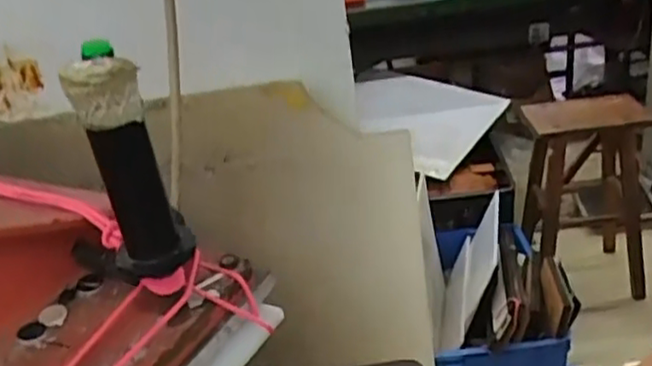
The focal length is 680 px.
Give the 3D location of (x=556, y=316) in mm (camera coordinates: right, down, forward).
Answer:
(582, 338, 1726)

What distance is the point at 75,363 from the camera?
400mm

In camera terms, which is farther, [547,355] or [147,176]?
[547,355]

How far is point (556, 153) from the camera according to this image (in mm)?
2393

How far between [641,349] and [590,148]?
818 millimetres

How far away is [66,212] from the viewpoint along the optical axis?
451 mm

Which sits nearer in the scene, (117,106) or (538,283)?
(117,106)

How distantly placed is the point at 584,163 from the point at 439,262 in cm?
83.8

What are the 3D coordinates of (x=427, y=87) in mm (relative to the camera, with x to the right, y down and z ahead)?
(416, -393, 2811)

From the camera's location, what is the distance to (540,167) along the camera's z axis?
7.848 ft

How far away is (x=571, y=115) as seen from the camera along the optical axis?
2252mm

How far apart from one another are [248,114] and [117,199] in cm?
27.5

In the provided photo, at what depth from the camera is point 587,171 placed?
259.9 centimetres

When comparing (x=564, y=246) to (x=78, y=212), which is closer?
(x=78, y=212)

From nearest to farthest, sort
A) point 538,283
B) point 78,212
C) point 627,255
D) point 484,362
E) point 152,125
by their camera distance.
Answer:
1. point 78,212
2. point 152,125
3. point 484,362
4. point 538,283
5. point 627,255

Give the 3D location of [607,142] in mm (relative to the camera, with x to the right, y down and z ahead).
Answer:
(1030, -150, 2507)

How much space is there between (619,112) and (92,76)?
239.7cm

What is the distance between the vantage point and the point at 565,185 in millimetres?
2475

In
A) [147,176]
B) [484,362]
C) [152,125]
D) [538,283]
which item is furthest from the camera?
[538,283]

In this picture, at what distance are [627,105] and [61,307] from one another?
7.899 ft

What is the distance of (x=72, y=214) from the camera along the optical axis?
1.468 ft

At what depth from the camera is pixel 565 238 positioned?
254.3 centimetres

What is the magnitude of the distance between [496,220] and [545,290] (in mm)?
446
